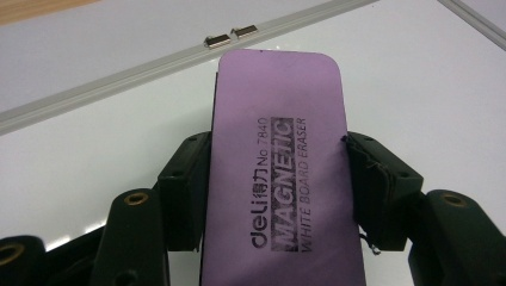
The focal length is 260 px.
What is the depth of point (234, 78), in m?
0.10
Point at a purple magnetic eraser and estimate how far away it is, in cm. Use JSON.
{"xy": [282, 241], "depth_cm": 7.5}
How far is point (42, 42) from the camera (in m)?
0.22
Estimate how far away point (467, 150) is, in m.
0.17
